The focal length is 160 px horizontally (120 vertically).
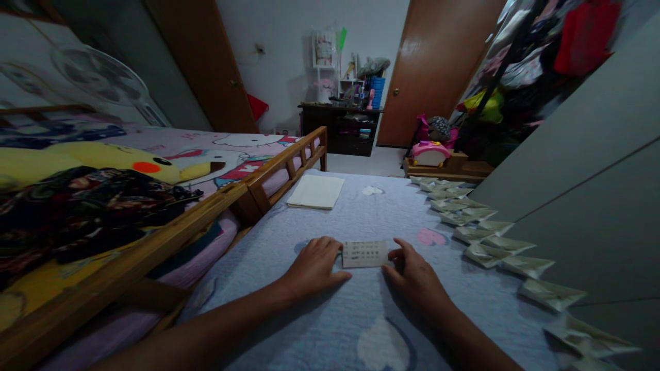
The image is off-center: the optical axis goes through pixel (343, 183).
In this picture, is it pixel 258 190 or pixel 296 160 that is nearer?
pixel 258 190

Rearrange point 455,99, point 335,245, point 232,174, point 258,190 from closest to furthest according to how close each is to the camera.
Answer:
point 335,245 < point 258,190 < point 232,174 < point 455,99

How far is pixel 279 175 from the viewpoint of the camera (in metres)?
0.639

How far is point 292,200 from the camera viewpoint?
19.04 inches

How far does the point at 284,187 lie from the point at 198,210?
37.8 centimetres

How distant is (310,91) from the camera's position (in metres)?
1.881

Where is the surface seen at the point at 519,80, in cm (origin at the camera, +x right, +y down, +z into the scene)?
(123.5, -96.3, 112.3)

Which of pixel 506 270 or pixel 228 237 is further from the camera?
pixel 228 237

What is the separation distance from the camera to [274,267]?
319mm

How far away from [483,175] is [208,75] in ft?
10.774

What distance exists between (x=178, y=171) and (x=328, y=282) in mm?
842

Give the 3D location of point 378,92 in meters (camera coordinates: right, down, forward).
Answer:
(0.360, -1.247, 1.664)

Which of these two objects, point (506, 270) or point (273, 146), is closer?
point (506, 270)

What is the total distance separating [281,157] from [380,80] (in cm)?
171.2

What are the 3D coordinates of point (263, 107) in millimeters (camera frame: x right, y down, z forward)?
(-1133, -1417, 2269)

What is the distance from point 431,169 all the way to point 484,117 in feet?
3.118

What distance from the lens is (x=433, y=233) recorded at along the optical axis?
409 millimetres

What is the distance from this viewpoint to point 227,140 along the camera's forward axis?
1.171 metres

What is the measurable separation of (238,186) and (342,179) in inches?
12.92

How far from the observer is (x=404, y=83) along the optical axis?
190.2cm

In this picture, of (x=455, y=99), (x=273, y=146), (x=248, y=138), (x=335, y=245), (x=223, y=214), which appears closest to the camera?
(x=335, y=245)

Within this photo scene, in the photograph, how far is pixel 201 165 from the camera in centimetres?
73.4

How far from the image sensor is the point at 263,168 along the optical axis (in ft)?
1.764
